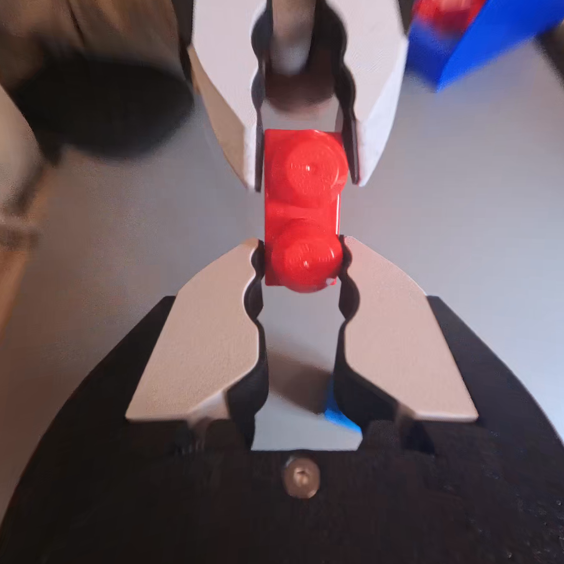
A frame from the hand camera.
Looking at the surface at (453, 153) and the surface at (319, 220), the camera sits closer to the surface at (319, 220).
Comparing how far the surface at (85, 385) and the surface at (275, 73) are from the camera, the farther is the surface at (275, 73).
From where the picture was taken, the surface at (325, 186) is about 107 mm away.
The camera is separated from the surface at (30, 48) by 306 mm.
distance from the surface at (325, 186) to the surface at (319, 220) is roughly 16 mm
